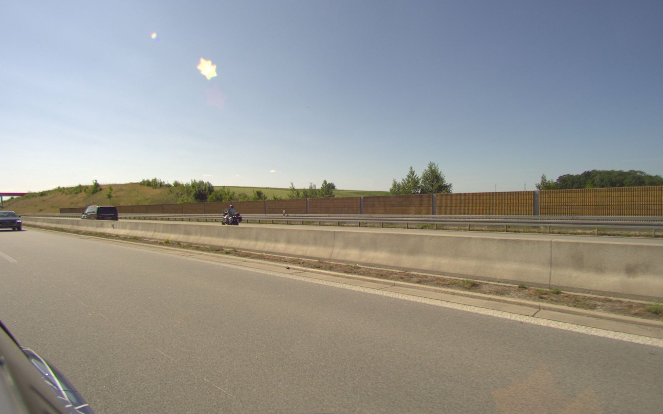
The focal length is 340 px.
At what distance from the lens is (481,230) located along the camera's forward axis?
20.0m

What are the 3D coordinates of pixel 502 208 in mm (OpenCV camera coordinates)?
(10455, 167, 20389)

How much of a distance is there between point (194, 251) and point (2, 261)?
18.4 feet

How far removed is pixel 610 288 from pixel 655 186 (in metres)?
15.3

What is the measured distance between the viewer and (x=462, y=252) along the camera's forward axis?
696cm

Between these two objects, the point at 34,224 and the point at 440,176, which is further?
the point at 34,224

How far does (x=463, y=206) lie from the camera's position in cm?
2190

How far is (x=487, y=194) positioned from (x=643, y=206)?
6.99 metres

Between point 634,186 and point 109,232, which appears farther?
point 109,232

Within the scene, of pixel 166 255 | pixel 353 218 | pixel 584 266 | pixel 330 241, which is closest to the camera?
pixel 584 266

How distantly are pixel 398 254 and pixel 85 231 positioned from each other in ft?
79.9

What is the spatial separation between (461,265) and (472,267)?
202 millimetres

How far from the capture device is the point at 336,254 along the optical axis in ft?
29.5

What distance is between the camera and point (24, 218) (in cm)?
4159

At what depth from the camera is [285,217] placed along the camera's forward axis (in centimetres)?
3073

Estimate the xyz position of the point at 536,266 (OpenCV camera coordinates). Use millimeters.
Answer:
(3739, 1039, 6117)

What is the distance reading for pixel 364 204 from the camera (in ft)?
88.6

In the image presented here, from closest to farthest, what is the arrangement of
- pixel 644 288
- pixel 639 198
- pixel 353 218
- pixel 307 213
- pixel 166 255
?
pixel 644 288 < pixel 166 255 < pixel 639 198 < pixel 353 218 < pixel 307 213

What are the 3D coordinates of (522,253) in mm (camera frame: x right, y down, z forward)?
(3550, 844, 6230)

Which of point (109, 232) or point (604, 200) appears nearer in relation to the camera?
point (604, 200)

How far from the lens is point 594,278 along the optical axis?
5.51 metres

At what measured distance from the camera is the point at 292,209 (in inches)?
1274

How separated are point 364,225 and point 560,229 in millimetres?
12809
